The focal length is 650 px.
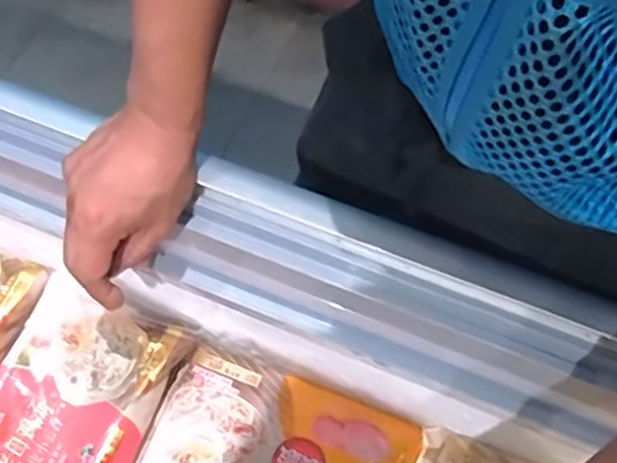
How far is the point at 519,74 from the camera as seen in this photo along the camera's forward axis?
0.936 ft

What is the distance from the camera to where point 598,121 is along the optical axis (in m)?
0.30

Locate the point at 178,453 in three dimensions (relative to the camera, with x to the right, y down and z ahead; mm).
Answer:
(-118, 203, 568)

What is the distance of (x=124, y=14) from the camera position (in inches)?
71.42

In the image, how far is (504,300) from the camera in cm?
48.3

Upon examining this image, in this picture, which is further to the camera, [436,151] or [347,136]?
[347,136]

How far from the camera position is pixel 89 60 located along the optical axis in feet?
5.66

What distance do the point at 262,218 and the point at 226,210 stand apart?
0.03 metres

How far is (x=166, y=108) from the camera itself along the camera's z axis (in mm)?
442

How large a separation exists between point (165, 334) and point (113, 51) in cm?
134.1

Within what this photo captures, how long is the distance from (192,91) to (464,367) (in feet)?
0.94

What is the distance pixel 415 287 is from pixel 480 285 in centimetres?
4.5

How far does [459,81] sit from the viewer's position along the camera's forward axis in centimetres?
31.3

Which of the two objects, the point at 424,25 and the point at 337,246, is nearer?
the point at 424,25

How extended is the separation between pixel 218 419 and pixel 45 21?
4.876ft

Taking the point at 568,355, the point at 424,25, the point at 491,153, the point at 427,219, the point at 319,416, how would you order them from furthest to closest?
1. the point at 319,416
2. the point at 427,219
3. the point at 568,355
4. the point at 491,153
5. the point at 424,25

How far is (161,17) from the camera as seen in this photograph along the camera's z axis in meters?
0.40

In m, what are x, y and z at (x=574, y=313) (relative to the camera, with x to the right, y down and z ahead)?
(0.183, 0.059, 0.472)

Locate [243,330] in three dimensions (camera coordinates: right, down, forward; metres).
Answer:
(-0.060, 0.092, 0.593)

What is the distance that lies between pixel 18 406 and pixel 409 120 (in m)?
0.42

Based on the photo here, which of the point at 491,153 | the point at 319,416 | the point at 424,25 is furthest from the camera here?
the point at 319,416

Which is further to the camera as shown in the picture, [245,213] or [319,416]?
[319,416]

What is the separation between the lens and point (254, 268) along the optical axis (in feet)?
1.68
